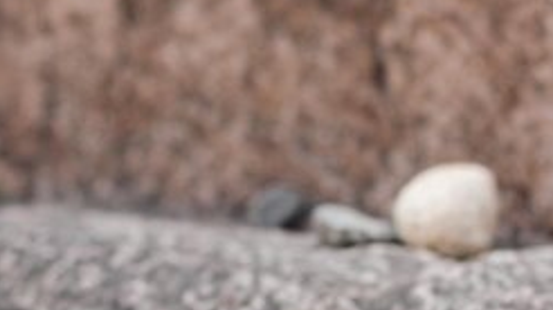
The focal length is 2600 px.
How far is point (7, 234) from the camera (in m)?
0.61
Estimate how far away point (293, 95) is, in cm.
64.0
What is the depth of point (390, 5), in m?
0.63
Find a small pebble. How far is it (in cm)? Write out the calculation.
Position in the image: (450, 210)
Edge pixels: (394, 219), (497, 203)
Span in the image = √((497 − 394)² + (219 − 203)²) = 104 px
True span ≈ 2.4 cm
Distance from the camera = focal length × true span / span in the image = 2600 × 2.4 / 104 = 60.0 cm
